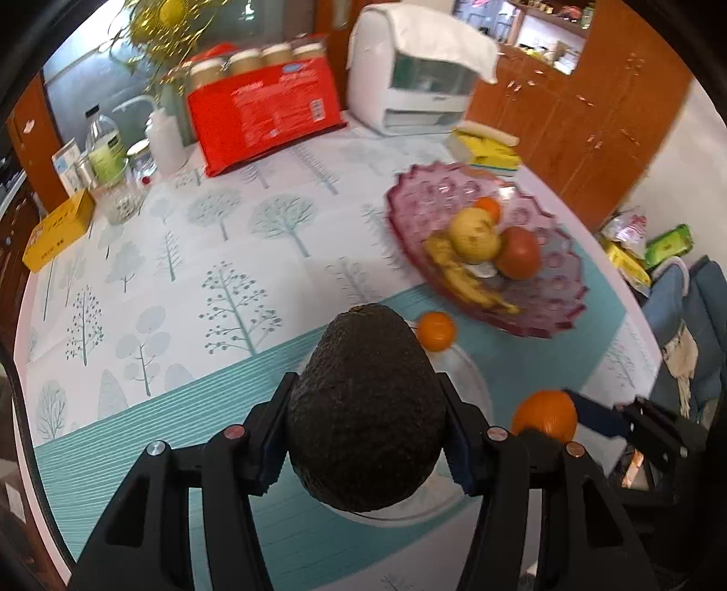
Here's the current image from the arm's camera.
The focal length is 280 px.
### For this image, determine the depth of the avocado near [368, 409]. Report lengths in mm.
75

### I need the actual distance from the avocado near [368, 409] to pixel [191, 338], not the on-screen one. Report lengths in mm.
253

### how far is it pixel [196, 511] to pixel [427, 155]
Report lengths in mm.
642

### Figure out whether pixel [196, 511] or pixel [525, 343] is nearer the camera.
pixel [196, 511]

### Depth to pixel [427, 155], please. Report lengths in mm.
482

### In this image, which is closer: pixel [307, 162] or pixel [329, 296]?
pixel [329, 296]

